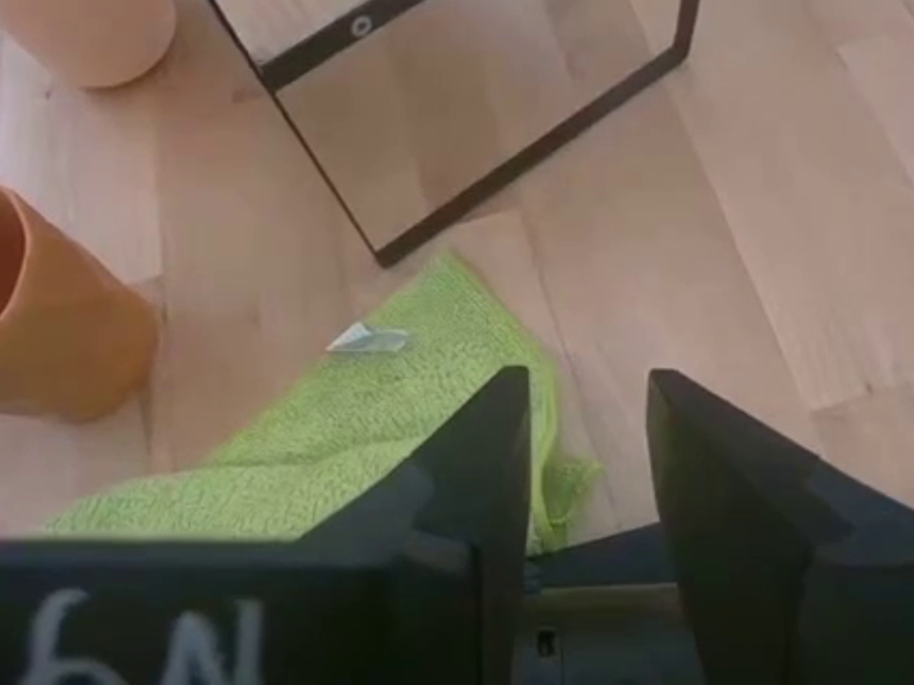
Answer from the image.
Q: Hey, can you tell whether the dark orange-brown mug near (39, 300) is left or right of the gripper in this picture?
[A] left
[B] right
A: [A]
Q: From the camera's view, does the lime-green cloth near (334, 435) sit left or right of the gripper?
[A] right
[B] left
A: [B]
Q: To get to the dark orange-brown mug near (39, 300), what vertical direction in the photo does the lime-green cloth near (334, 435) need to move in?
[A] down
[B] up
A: [B]
